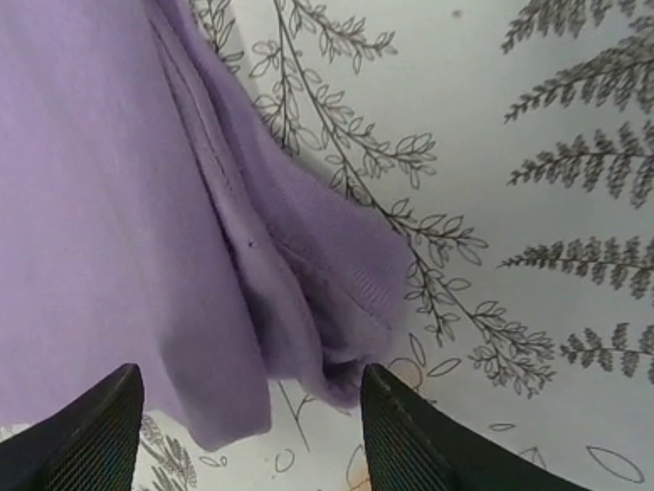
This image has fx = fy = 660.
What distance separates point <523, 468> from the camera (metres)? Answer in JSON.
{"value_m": 0.089}
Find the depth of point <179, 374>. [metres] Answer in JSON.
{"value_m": 0.167}
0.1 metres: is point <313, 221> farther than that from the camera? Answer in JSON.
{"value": true}
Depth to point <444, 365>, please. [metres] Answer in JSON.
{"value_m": 0.159}
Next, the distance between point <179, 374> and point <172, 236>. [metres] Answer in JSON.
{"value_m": 0.037}
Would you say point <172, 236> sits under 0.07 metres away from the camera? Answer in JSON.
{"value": false}
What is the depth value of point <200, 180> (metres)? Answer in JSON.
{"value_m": 0.159}
